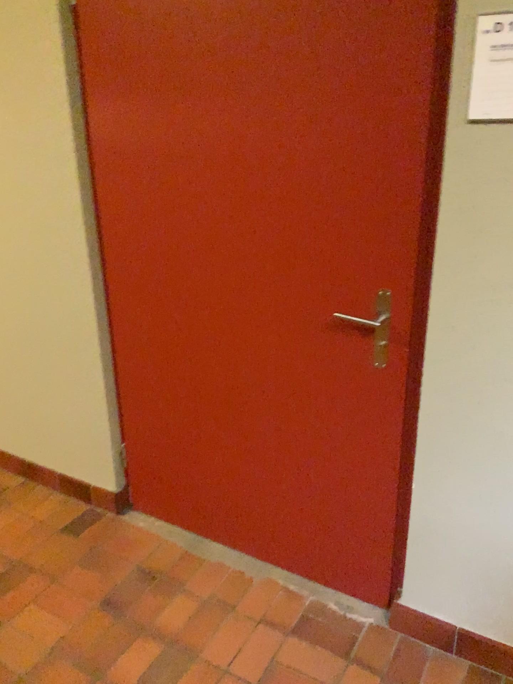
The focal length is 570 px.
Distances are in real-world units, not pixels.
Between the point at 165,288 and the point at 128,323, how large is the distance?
245 millimetres

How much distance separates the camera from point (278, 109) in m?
1.53

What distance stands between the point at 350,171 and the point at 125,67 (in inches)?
31.4

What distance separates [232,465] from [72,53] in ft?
4.82

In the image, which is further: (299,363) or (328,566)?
(328,566)

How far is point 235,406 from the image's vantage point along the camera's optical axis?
1.94 m

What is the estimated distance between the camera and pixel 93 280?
2088 mm

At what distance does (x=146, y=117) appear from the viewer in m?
1.76

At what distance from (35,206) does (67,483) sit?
120 centimetres

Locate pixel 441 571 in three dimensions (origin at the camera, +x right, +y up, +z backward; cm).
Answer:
(55, -70, -167)

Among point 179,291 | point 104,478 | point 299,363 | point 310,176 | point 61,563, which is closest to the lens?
point 310,176

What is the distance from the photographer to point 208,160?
5.54ft

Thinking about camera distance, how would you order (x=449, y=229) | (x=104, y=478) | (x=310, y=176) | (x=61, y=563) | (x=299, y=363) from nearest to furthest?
(x=449, y=229) < (x=310, y=176) < (x=299, y=363) < (x=61, y=563) < (x=104, y=478)

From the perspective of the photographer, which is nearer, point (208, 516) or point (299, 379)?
point (299, 379)

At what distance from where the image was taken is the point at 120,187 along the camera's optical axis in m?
1.90

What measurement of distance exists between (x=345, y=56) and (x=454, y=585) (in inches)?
58.5

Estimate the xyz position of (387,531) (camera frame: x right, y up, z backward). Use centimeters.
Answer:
(41, -61, -177)

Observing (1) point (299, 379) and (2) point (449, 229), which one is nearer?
(2) point (449, 229)

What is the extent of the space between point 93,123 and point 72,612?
63.2 inches

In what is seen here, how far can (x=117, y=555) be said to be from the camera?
6.88 ft

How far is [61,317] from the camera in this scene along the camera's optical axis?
2234mm

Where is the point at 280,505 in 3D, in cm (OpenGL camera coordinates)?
(9, -59, -197)

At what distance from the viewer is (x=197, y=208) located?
1763 millimetres
